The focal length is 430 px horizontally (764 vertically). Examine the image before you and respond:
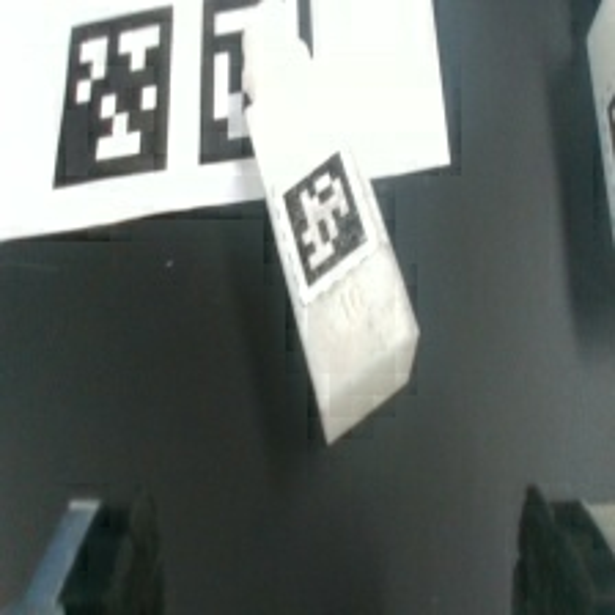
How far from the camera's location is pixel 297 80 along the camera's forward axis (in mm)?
138

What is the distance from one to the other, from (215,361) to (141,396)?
2.7 cm

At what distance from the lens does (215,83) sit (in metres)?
0.177

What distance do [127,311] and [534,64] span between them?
162 mm

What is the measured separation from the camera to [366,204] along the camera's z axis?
0.128 meters

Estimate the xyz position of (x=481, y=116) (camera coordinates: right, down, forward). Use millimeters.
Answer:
(64, -39, 163)

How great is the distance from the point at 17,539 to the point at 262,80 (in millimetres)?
122

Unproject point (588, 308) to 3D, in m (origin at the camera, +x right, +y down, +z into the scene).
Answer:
(0.093, 0.001, 0.146)

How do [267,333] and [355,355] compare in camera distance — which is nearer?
[355,355]

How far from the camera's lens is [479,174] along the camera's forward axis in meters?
0.159

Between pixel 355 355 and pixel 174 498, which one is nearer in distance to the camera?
pixel 355 355

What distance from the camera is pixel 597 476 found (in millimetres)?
136

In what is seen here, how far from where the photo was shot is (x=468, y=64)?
6.61 inches

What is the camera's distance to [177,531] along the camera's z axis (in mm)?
145

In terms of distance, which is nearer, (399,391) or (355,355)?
(355,355)

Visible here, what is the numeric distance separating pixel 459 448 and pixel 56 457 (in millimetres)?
139

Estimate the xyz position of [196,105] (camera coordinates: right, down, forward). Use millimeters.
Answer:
(-47, -45, 176)

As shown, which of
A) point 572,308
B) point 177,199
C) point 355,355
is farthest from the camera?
point 177,199

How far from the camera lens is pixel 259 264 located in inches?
6.32

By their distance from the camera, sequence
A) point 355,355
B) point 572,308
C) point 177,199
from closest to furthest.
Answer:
point 355,355
point 572,308
point 177,199

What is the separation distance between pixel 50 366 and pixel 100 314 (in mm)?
20

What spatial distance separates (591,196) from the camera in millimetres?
154

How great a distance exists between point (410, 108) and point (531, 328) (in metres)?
0.062
